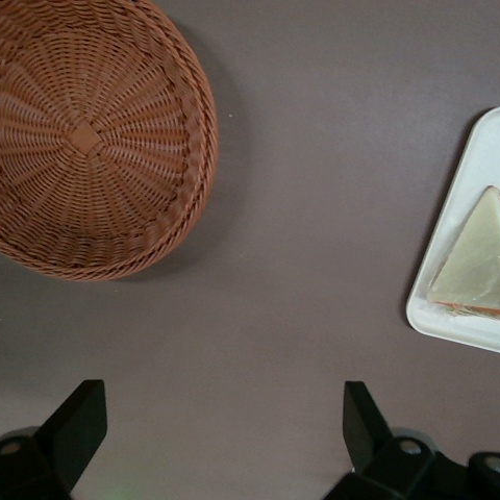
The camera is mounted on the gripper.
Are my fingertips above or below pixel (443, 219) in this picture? below
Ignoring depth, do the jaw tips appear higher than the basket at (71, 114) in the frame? no
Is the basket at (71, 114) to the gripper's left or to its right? left
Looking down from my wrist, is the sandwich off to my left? no
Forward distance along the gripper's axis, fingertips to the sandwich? ~24.5 cm
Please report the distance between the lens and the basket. ~42.2 cm
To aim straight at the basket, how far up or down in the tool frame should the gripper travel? up by 15.5 cm
